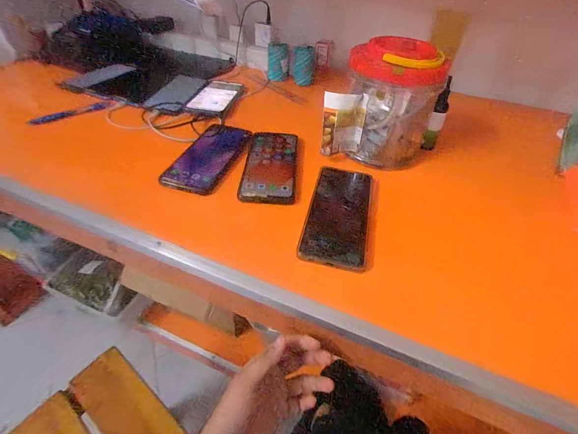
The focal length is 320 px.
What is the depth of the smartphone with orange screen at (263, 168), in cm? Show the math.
Opposite edges: (267, 132), (267, 204)
True size across the line of sight ≈ 11.2 cm
Apparent size = 204 - 132 = 72 px
Distance = focal length · true size / apparent size = 320 · 11.2 / 72 = 49.8 cm
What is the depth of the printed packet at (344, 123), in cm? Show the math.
Opposite edges: (329, 91), (329, 156)
True size across the line of sight ≈ 10.1 cm
Apparent size = 156 - 91 = 65 px
Distance = focal length · true size / apparent size = 320 · 10.1 / 65 = 49.7 cm
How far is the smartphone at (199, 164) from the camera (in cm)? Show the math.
Opposite edges: (241, 128), (179, 190)
True size across the line of sight ≈ 13.7 cm
Apparent size = √((241 - 179)² + (190 - 128)²) = 88 px
Distance = focal length · true size / apparent size = 320 · 13.7 / 88 = 49.8 cm
